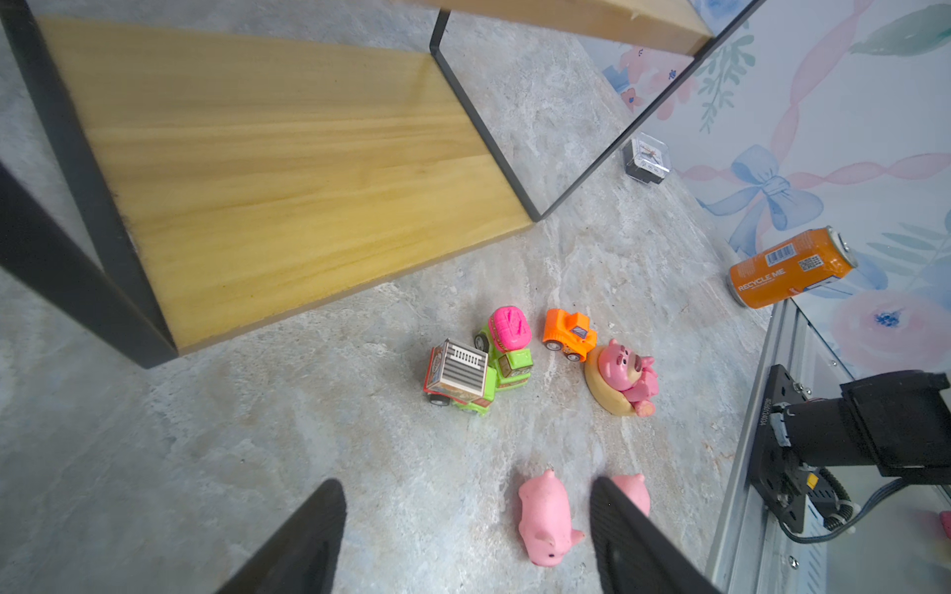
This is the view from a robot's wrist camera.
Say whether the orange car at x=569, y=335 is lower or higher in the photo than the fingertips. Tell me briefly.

The orange car at x=569, y=335 is higher in the photo.

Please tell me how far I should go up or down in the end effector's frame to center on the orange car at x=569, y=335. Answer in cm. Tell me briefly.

You'd move 5.3 cm down.

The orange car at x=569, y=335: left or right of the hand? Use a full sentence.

Relative to my fingers, the orange car at x=569, y=335 is on my right.

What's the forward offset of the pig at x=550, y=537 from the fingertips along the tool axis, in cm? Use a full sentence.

Along where the gripper points, the separation between its tips and the pig at x=550, y=537 is 5.4 cm.

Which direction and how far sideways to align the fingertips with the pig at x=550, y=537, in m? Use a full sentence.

The lateral shift required before the jaws line up with the pig at x=550, y=537 is 0.049 m right.

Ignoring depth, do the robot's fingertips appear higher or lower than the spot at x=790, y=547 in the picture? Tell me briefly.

In the picture, the robot's fingertips appear higher than the spot at x=790, y=547.

